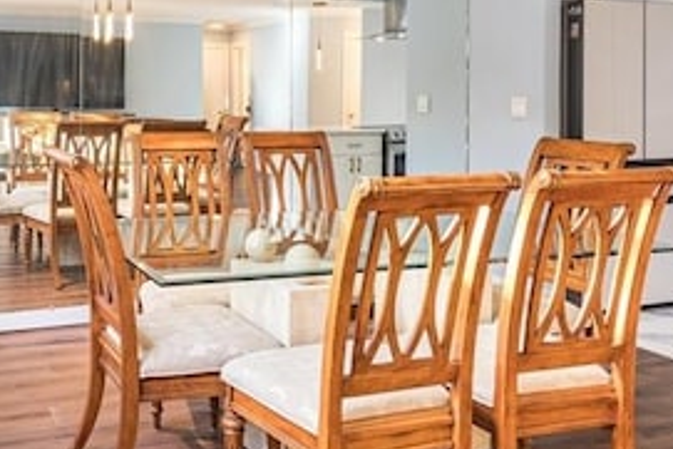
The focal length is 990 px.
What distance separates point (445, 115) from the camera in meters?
6.02

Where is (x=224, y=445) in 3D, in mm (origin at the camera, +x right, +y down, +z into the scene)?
(-356, 695, 3155)

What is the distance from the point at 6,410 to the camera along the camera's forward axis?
3756 mm

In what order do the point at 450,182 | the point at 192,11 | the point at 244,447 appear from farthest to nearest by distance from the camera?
the point at 192,11 > the point at 244,447 > the point at 450,182

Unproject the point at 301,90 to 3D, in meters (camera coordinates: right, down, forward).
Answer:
(-0.20, -0.76, 5.51)

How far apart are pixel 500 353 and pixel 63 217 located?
3457mm

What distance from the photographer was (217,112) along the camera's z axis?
5343mm

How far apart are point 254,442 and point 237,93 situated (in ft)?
8.22

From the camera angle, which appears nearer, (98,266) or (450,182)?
(450,182)

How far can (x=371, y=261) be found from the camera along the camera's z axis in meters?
2.27

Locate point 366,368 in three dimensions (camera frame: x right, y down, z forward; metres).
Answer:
(0.07, 0.34, 2.36)

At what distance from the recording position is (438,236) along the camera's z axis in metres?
2.33

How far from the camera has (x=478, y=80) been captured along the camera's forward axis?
5864mm

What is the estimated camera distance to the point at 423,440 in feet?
8.12

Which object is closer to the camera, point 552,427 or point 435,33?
point 552,427

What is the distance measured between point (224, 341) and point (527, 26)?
326 centimetres

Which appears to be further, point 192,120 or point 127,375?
point 192,120

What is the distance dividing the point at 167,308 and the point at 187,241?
24cm

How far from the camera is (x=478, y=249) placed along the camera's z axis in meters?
2.41

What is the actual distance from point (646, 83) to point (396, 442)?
388cm

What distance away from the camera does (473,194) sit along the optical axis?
231 cm

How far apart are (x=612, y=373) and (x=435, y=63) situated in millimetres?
3560

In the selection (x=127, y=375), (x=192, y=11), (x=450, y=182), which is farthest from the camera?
(x=192, y=11)
